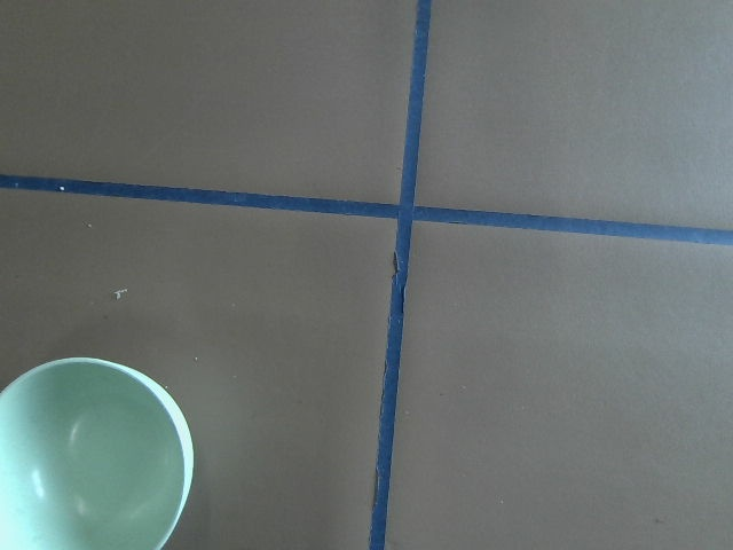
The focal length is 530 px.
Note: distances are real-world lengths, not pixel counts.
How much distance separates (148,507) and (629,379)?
339 millimetres

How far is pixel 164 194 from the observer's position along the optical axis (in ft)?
1.26

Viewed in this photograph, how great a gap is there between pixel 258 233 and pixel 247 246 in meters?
0.01

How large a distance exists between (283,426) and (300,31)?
28.6 cm

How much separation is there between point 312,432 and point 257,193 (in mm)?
174

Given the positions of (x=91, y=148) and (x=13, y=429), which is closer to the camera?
(x=13, y=429)

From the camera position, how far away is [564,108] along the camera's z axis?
1.235 ft

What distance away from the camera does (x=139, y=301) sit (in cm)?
38.1

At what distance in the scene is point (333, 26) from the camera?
1.272 ft

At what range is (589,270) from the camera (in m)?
0.37

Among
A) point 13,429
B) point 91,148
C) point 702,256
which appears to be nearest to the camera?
point 13,429

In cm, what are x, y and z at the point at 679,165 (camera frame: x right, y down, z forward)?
(21.8, -7.5, 37.0)

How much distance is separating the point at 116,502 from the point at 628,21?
0.49 meters

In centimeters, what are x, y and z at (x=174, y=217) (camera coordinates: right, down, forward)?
(-14.0, -4.1, 38.4)

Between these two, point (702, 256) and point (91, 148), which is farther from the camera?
point (91, 148)

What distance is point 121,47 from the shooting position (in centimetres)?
39.4

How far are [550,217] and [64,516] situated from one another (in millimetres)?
389

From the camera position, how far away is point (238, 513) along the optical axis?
0.37m

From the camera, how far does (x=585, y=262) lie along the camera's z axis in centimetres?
36.8

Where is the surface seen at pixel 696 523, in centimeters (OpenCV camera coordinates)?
(22.0, 16.7, 35.3)

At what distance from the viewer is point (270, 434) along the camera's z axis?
370 mm

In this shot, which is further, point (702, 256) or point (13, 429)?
point (702, 256)

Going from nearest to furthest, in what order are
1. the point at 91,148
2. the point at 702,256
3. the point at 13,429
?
the point at 13,429 → the point at 702,256 → the point at 91,148
